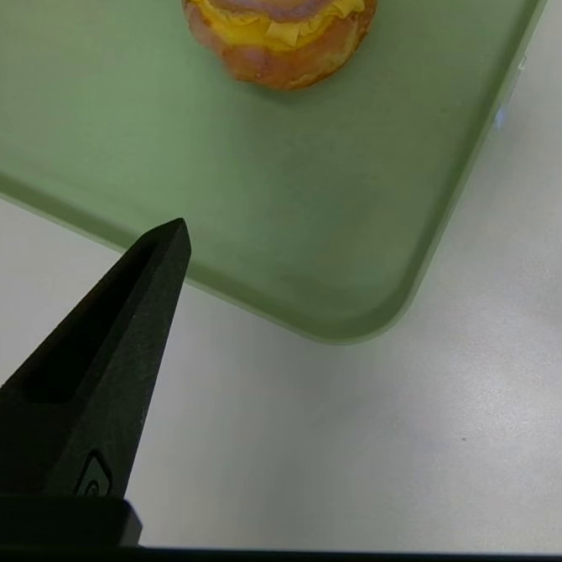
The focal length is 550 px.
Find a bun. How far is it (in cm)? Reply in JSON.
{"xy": [281, 11], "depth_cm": 18.0}
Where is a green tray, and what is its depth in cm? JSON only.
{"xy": [20, 68], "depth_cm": 24.7}
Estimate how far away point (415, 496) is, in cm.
24.9
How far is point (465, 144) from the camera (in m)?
0.225
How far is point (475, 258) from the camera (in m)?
0.231
